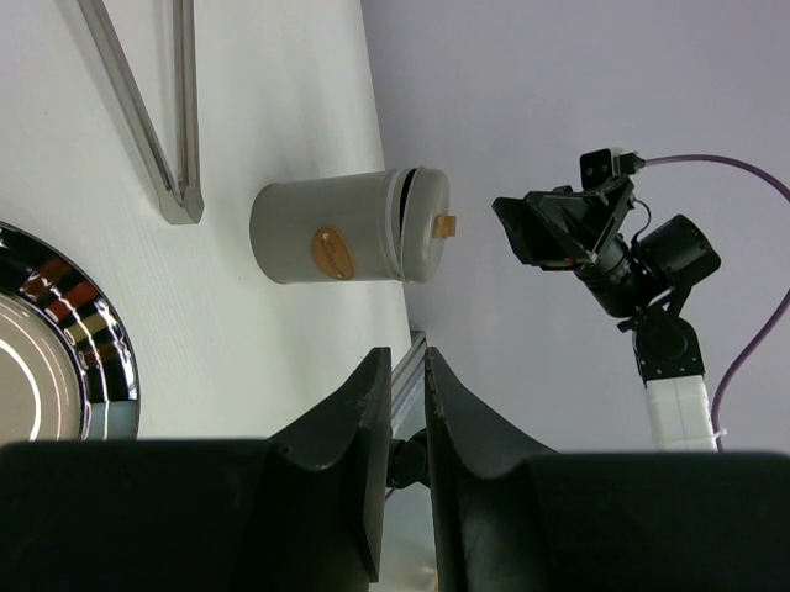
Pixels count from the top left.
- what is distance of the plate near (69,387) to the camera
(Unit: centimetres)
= 28.9
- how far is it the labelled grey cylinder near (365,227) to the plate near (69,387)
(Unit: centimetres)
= 23.6
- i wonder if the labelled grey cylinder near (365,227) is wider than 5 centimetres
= Yes
